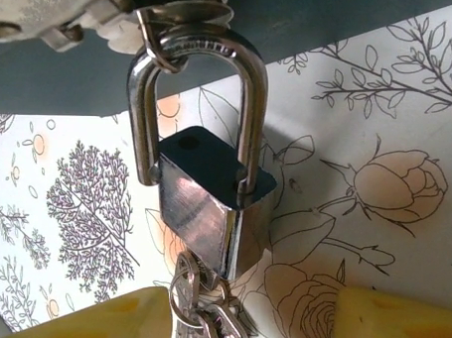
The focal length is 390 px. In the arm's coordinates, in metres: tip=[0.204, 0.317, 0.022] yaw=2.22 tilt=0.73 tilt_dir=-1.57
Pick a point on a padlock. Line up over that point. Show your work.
Padlock: pixel (216, 189)
Where the gripper would land: (280, 288)
Error right in the image: about -0.002 m
Error up in the image: about 0.029 m
Image right, in the arm's axes = (cos(yaw), sin(yaw)) = (cos(2.22), sin(2.22)) = (-0.605, 0.797)
Image up, in the arm's axes = (-sin(yaw), cos(yaw)) = (-0.797, -0.605)
Move = error right * image right + error up * image up = -0.002 * (-0.605, 0.797) + 0.029 * (-0.797, -0.605) = (-0.022, -0.019) m
Target = tip + move = (0.204, 0.317) + (-0.022, -0.019) = (0.182, 0.298) m
Length of the move = sqrt((-0.022)^2 + (-0.019)^2) = 0.029 m
Lined up before moving (within 0.02 m)? 0.029 >= 0.02, so no
